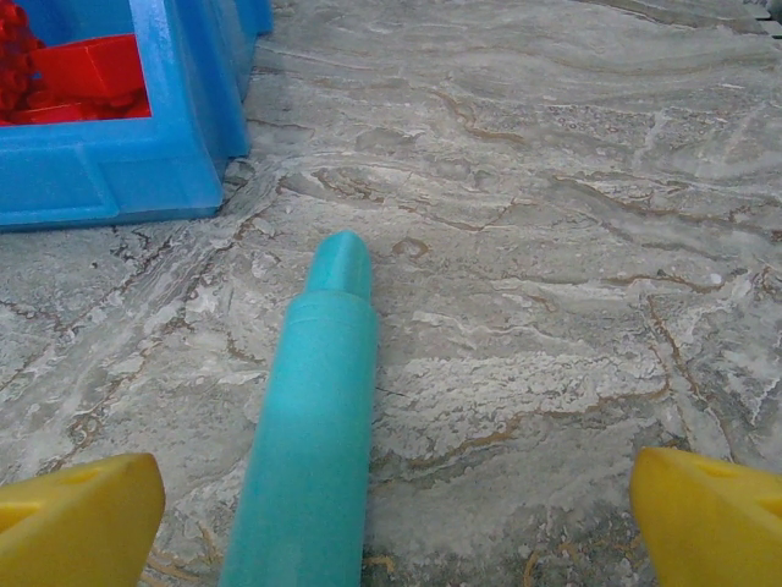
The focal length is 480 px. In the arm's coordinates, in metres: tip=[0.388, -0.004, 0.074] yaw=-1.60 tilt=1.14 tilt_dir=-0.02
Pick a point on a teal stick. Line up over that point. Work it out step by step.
Teal stick: at (312, 416)
Going straight down, the gripper lands at: (402, 542)
Error right in the image: about -0.024 m
Error up in the image: about 0.024 m
Image right, in the arm's axes = (cos(yaw), sin(yaw)) = (cos(-1.60), sin(-1.60)) = (-0.029, -1.000)
Image up, in the arm's axes = (-sin(yaw), cos(yaw)) = (1.000, -0.029)
Move = error right * image right + error up * image up = -0.024 * (-0.029, -1.000) + 0.024 * (1.000, -0.029) = (0.025, 0.023) m
Goal = tip + move = (0.388, -0.004) + (0.025, 0.023) = (0.413, 0.019) m
Distance to move = sqrt(0.025^2 + 0.023^2) = 0.034 m
Lined up before moving (within 0.02 m)? 0.034 >= 0.02, so no
